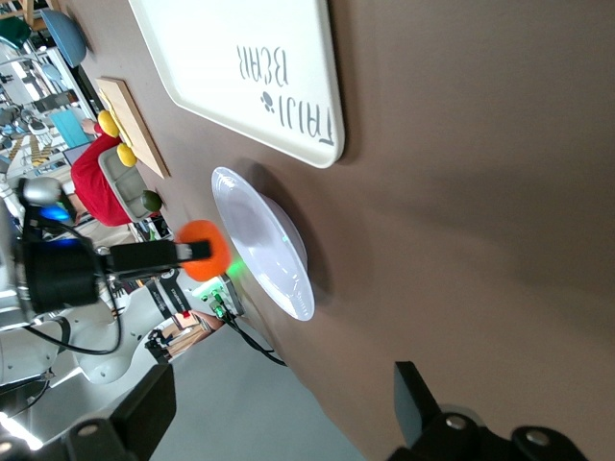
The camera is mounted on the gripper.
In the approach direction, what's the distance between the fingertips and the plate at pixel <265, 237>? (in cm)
34.5
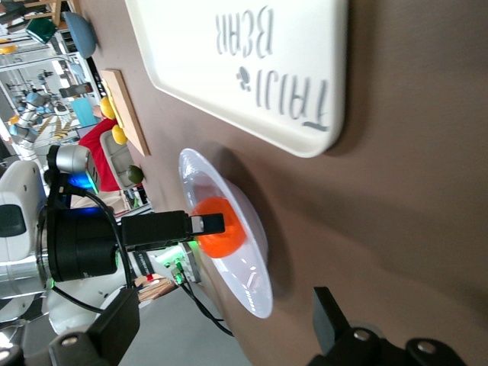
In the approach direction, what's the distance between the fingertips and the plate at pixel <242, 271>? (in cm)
21.7
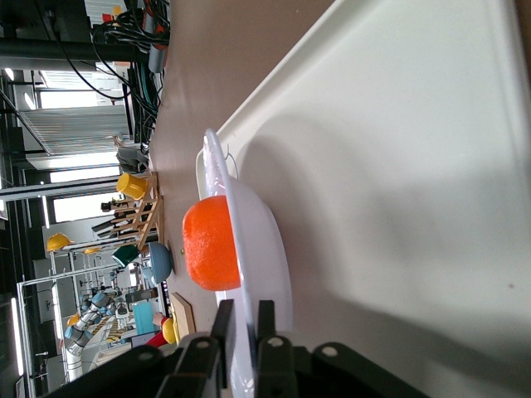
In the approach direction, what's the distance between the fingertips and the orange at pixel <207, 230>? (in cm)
5.7
